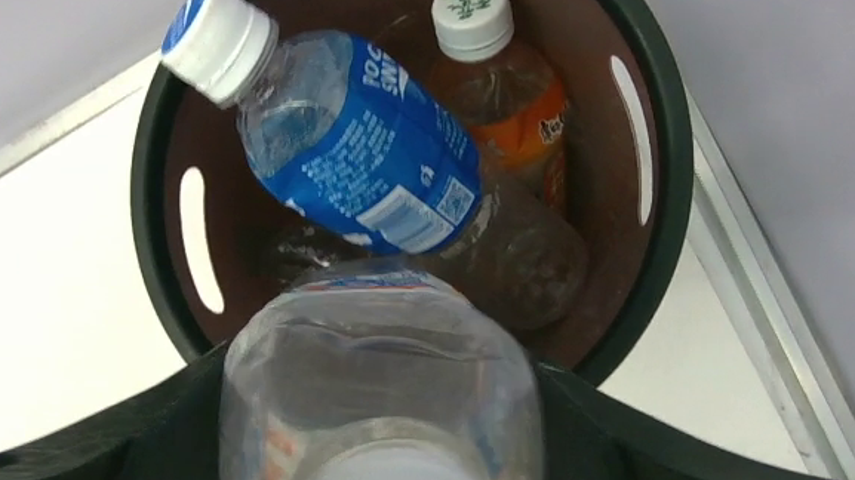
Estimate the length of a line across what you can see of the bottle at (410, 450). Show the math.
Physical span ≈ 6.5 cm
Edges: (219, 452), (541, 449)
Apparent span = √((541 - 219)² + (452 - 449)²) = 322 px
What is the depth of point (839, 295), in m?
0.36
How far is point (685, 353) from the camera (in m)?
0.41
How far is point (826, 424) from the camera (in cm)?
39.6
